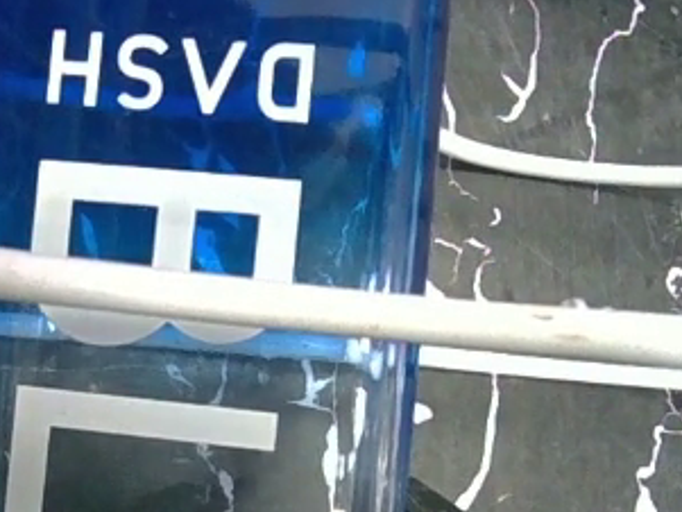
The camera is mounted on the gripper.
What depth does the camera see the spot at pixel (615, 345) at?
Answer:
From the lens, the spot at pixel (615, 345) is about 7.6 centimeters away.
Please compute the straight-line distance between the spot at pixel (78, 55) and the spot at pixel (368, 82).
Answer:
The real-world distance between the spot at pixel (78, 55) and the spot at pixel (368, 82) is approximately 3.0 centimeters.
The spot at pixel (89, 291) closer than the spot at pixel (205, 84)? Yes or no?
Answer:
Yes
